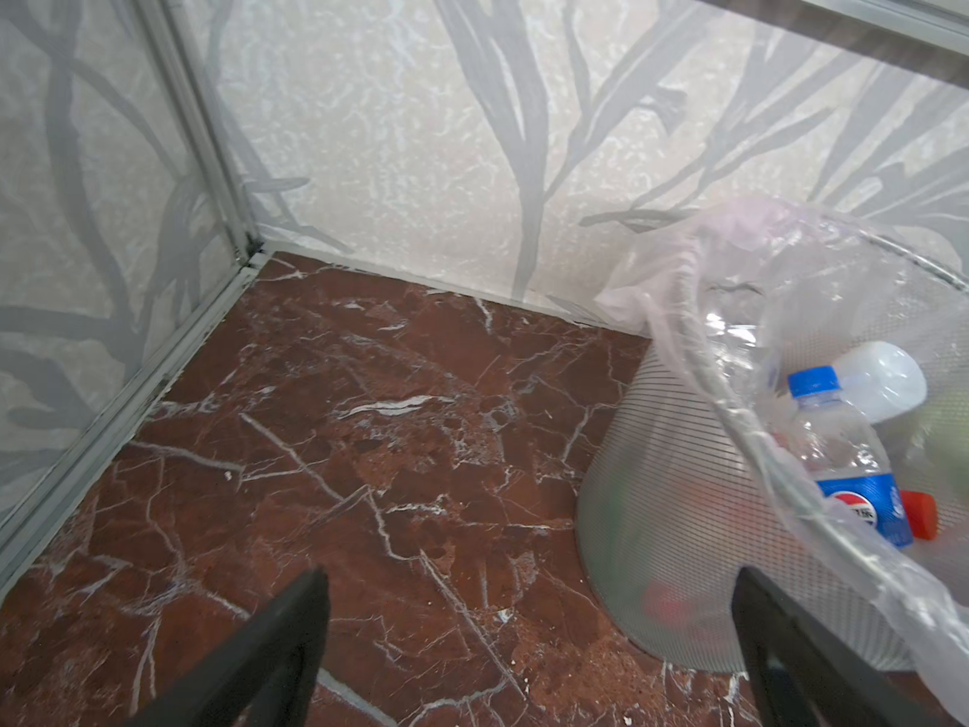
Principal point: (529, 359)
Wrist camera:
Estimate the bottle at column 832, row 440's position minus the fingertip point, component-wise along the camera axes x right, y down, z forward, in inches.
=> (8.3, 0.0, 7.4)
